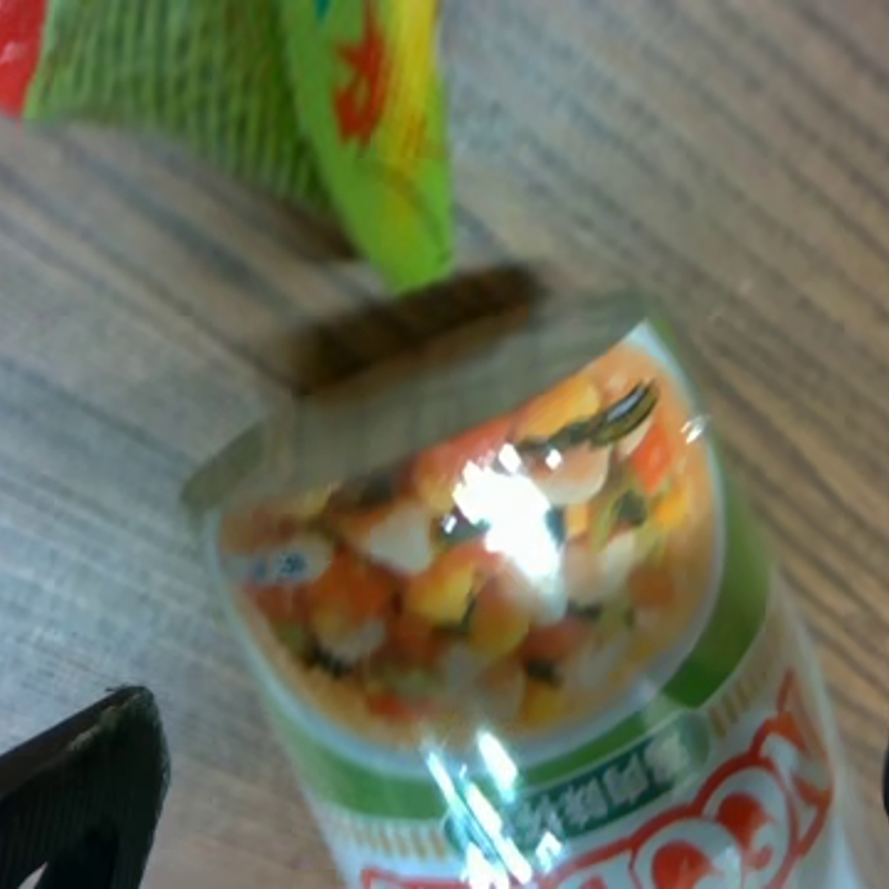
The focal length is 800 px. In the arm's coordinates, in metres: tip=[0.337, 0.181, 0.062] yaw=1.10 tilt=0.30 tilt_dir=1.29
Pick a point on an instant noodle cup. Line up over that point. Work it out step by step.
Instant noodle cup: at (509, 601)
Where the gripper would land: (517, 729)
Error right in the picture ≈ 0.000 m
Error up in the picture ≈ 0.016 m
Picture right, in the arm's axes = (cos(yaw), sin(yaw)) = (cos(1.10), sin(1.10)) = (0.454, 0.891)
Picture up, in the arm's axes = (-sin(yaw), cos(yaw)) = (-0.891, 0.454)
Move = error right · picture right + error up · picture up = 0.000 · (0.454, 0.891) + 0.016 · (-0.891, 0.454) = (-0.014, 0.007) m
Goal = tip + move = (0.337, 0.181) + (-0.014, 0.007) = (0.323, 0.188) m
Distance to move = √((-0.014)² + 0.007²) = 0.016 m
Lined up already (within 0.02 m)? 0.016 < 0.02, so yes
